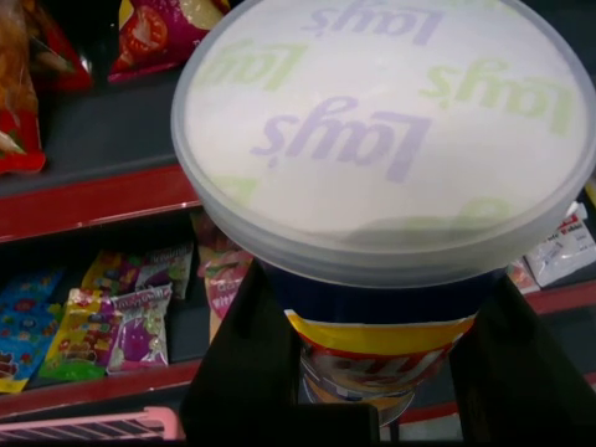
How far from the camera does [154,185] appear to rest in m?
0.368

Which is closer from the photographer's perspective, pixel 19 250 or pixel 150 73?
pixel 150 73

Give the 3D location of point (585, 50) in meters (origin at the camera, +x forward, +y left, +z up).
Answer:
(0.361, -0.275, 0.166)

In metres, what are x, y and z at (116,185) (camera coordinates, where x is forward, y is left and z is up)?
(0.371, 0.157, 0.033)

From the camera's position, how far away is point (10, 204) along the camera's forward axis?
15.21 inches

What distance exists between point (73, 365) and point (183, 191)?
1.773 feet

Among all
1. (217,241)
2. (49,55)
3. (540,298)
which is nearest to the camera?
(49,55)

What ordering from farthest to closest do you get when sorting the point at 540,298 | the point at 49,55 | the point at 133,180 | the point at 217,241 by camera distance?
1. the point at 217,241
2. the point at 540,298
3. the point at 49,55
4. the point at 133,180

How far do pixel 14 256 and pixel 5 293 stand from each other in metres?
0.081

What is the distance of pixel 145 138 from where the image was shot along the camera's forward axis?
39.7cm

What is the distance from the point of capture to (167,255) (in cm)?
84.2

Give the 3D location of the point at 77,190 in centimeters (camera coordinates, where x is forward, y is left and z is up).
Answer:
(37.6, 19.2, 2.9)

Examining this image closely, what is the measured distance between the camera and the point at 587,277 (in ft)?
2.114

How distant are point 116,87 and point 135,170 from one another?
0.173 m

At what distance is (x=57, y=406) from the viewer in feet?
2.550

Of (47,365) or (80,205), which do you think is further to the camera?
(47,365)

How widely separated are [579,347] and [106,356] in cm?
106.9

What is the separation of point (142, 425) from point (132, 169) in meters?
0.263

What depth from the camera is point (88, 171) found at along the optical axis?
0.378 meters

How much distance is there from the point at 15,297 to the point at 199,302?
0.383 meters

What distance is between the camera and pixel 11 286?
861 mm

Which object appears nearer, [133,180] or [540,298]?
[133,180]

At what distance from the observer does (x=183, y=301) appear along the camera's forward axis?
765mm
